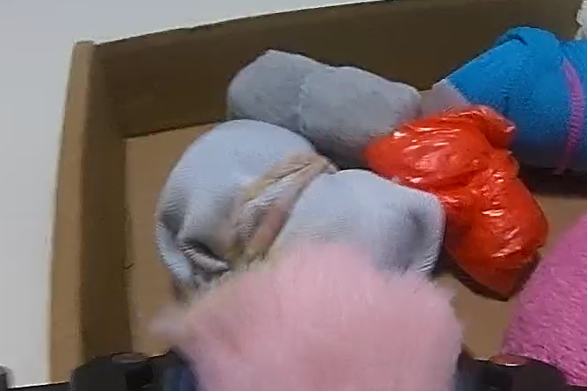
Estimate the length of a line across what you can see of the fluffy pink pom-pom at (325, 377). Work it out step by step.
Real size: about 4.7 cm
Edge pixels: (194, 377), (456, 377)
Size in pixels = 456 - 194 = 262 px
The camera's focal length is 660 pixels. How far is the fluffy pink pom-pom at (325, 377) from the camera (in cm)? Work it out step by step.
Distance = focal length * real size / size in pixels = 660 * 4.7 / 262 = 11.8 cm
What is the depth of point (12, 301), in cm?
20.5
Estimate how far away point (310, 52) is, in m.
0.261
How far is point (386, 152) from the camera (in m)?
0.203
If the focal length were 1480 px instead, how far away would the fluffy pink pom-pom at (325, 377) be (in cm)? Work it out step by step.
Distance = focal length * real size / size in pixels = 1480 * 4.7 / 262 = 26.5 cm
